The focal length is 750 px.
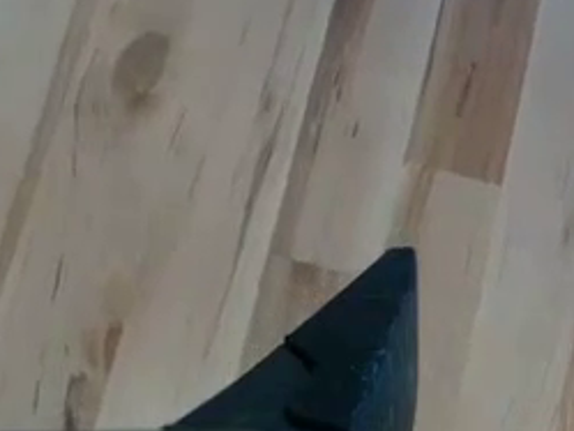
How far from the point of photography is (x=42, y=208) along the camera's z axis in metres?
0.301

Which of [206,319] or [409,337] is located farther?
[206,319]

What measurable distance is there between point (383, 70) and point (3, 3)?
0.488 feet

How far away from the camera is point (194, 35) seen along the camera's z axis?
308 millimetres

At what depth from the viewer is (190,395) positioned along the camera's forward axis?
299 mm

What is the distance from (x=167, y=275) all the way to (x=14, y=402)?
0.067 meters

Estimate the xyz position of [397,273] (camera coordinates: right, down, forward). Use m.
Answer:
(0.014, 0.007, 0.094)

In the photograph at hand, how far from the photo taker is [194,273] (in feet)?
0.991

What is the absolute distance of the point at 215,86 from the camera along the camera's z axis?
30.7 centimetres

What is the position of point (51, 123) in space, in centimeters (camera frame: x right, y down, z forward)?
(-8.7, -3.6, 30.3)

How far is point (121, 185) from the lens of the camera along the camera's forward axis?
30.3 cm

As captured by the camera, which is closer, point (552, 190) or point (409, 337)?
point (409, 337)

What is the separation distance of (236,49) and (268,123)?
0.107ft

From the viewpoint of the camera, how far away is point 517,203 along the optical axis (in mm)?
309

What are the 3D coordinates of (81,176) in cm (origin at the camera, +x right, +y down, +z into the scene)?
(-7.5, -1.6, 30.3)

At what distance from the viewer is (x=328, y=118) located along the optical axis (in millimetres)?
308

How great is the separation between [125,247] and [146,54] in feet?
0.249

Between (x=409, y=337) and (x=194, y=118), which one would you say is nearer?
(x=409, y=337)

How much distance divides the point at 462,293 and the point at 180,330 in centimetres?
11.1

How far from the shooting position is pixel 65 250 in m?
0.301

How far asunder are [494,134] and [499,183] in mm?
21
